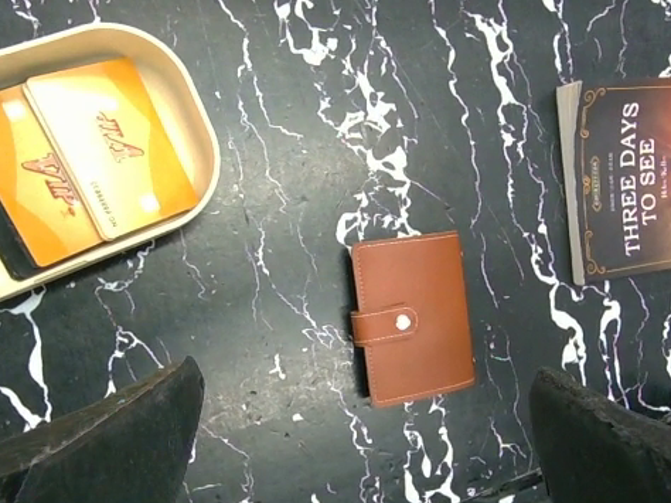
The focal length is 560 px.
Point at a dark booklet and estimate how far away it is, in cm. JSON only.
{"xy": [667, 157], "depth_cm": 42.6}
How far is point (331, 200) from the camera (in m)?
0.349
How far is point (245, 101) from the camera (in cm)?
32.7
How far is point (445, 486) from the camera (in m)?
0.391
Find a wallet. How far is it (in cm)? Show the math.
Pixel: (409, 323)
Edge pixels: (401, 239), (418, 396)
Size in pixels = sqrt((418 - 401)**2 + (396 - 239)**2) = 158 px
True size ~ 10.2 cm
Depth = focal length * true size / size in pixels = 560 * 10.2 / 158 = 36.2 cm
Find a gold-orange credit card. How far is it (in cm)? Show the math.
Pixel: (94, 111)
Edge pixels: (65, 164), (158, 120)
Size in pixels = sqrt((158 - 65)**2 + (164 - 120)**2) = 103 px
True size ~ 5.3 cm
Depth = focal length * true size / size in pixels = 560 * 5.3 / 103 = 28.8 cm
